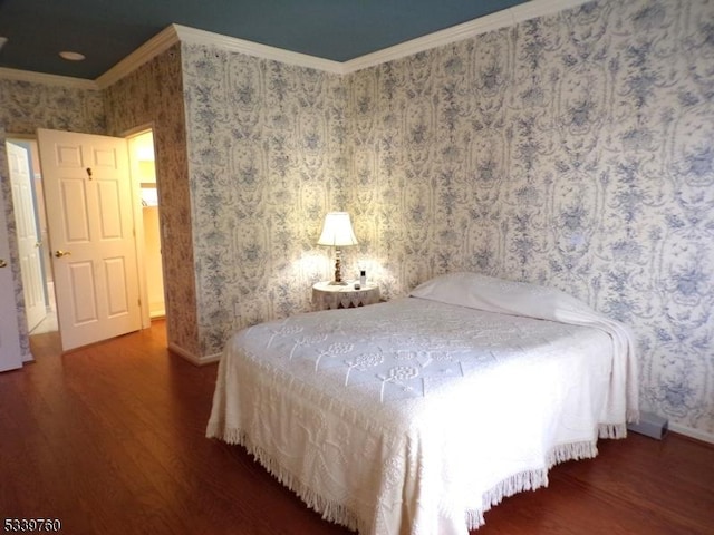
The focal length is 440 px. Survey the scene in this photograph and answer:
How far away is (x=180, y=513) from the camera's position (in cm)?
187

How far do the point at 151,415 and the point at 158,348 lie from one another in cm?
137

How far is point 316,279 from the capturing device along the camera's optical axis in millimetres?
4230

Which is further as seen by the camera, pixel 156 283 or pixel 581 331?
pixel 156 283

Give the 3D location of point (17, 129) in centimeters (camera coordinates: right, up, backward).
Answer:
(-313, 127, -410)

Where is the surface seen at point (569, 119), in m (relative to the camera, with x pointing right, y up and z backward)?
(1.27, 0.88, -2.66)

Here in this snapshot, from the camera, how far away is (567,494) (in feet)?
6.44

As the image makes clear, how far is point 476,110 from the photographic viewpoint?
10.2 feet

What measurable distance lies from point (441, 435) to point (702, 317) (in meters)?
1.74

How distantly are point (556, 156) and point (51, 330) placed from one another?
5056 millimetres

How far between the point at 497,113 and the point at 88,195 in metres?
3.56

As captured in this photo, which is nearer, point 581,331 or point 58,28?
point 581,331

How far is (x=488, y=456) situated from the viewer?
5.46 ft

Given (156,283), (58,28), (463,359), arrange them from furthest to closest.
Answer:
(156,283), (58,28), (463,359)

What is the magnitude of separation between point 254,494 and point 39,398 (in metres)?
1.97

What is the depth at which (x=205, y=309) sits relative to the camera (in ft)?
11.5

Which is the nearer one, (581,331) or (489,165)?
(581,331)

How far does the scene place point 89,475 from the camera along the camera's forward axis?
213 cm

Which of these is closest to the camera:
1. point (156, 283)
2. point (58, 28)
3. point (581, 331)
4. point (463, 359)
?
point (463, 359)

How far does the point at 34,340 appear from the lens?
14.3 feet

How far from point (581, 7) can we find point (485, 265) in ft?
5.41

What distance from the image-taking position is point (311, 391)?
69.4 inches

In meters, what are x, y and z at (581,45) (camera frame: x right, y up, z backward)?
(1.30, 1.29, -2.57)
